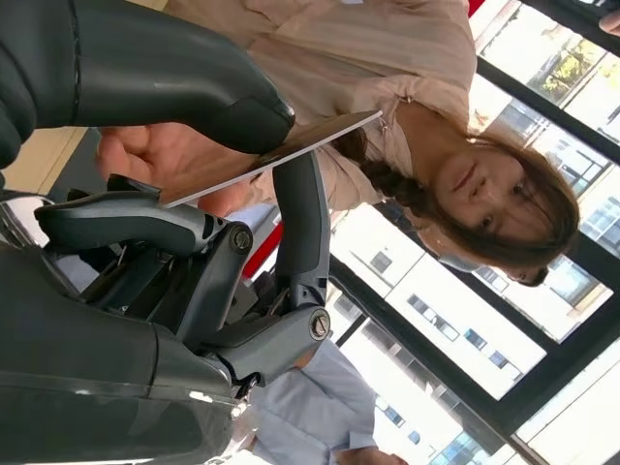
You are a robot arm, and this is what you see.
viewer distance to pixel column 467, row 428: 3.11 m
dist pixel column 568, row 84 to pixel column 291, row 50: 2.93 m
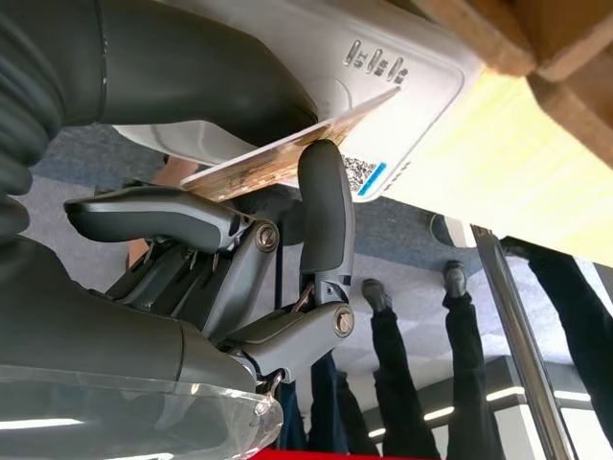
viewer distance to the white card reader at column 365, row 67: 0.14 m
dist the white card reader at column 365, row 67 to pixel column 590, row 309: 1.53 m
